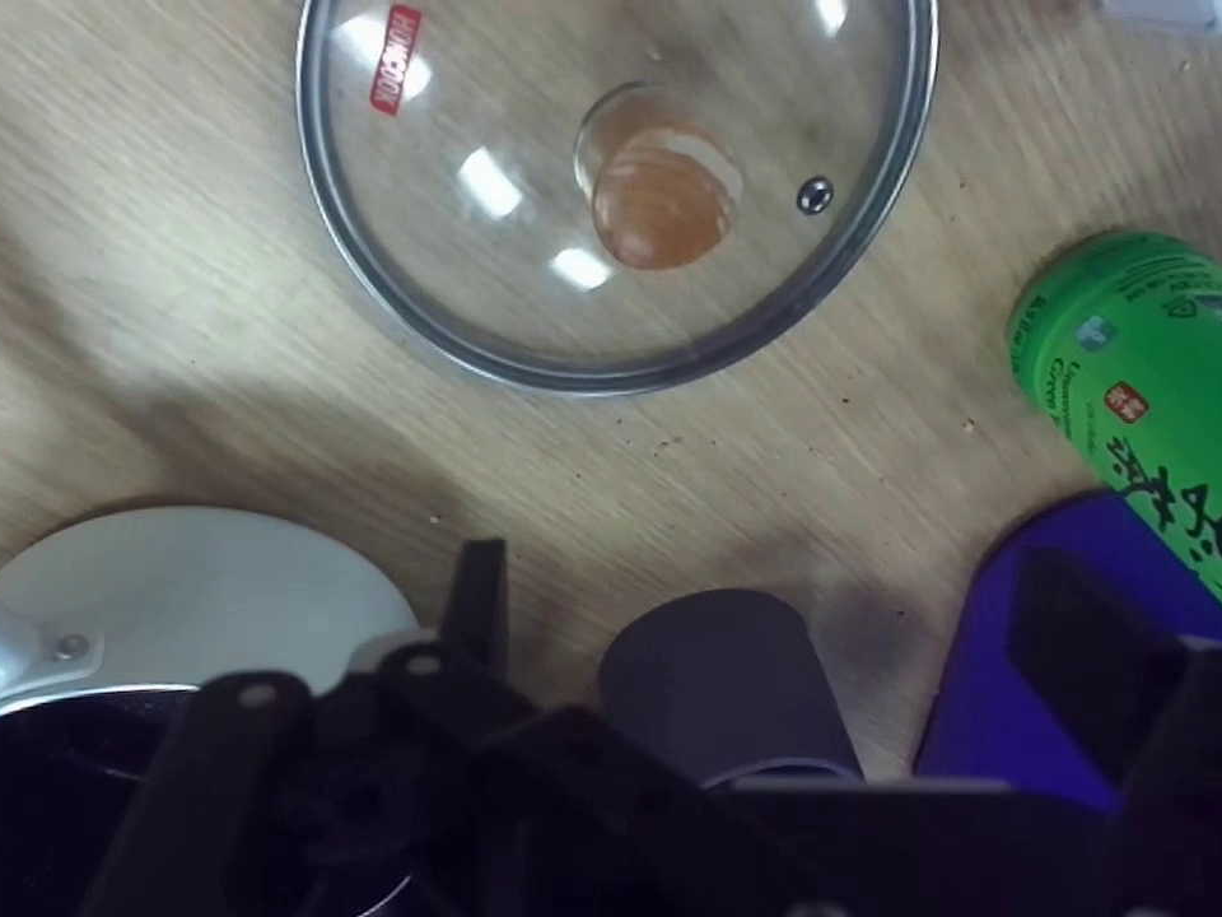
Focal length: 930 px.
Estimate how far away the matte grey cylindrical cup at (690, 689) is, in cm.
37.7
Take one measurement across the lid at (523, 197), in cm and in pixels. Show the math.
Real size ~ 16.5 cm
Edges: (317, 197), (894, 197)
Apparent size = 894 - 317 = 577 px
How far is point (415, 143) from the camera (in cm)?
25.0
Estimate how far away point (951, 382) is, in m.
0.335
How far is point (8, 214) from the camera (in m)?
0.244
